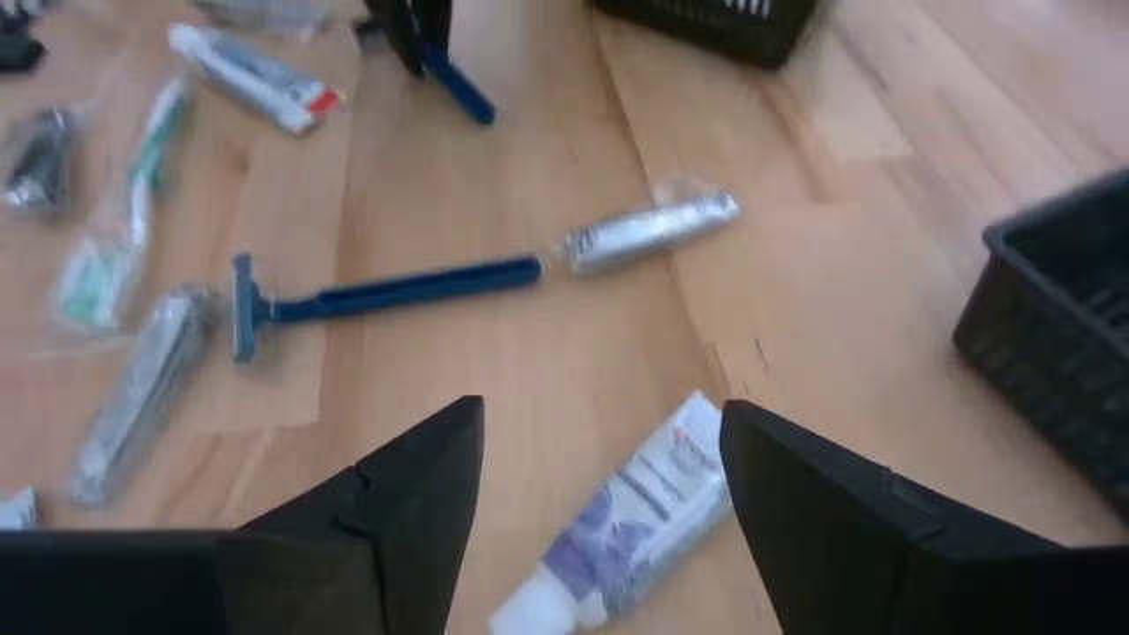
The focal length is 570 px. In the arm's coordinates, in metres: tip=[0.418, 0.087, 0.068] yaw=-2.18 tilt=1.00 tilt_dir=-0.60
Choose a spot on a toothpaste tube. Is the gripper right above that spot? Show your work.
Toothpaste tube: at (660, 503)
Going straight down, the gripper lands at: (600, 517)
Gap right in the image: about 0.017 m
Gap up in the image: about 0.006 m
Image right, in the arm's axes = (cos(yaw), sin(yaw)) = (cos(-2.18), sin(-2.18)) = (-0.572, -0.820)
Image up, in the arm's axes = (-sin(yaw), cos(yaw)) = (0.820, -0.572)
Move = gap right * image right + gap up * image up = 0.017 * (-0.572, -0.820) + 0.006 * (0.820, -0.572) = (-0.005, -0.017) m
New position = tip + move = (0.418, 0.087) + (-0.005, -0.017) = (0.413, 0.070) m
Distance to move = sqrt((-0.005)^2 + (-0.017)^2) = 0.018 m
Lined up (within 0.02 m)? 0.018 < 0.02, so yes
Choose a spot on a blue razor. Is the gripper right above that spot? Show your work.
Blue razor: at (515, 272)
Going straight down, the gripper lands at: (600, 517)
Gap right in the image: about -0.029 m
Gap up in the image: about 0.097 m
Image right, in the arm's axes = (cos(yaw), sin(yaw)) = (cos(-2.18), sin(-2.18)) = (-0.572, -0.820)
Image up, in the arm's axes = (-sin(yaw), cos(yaw)) = (0.820, -0.572)
Move = gap right * image right + gap up * image up = -0.029 * (-0.572, -0.820) + 0.097 * (0.820, -0.572) = (0.096, -0.032) m
New position = tip + move = (0.418, 0.087) + (0.096, -0.032) = (0.514, 0.055) m
Distance to move = sqrt(0.096^2 + (-0.032)^2) = 0.101 m
Lined up (within 0.02 m)? 0.101 >= 0.02, so no
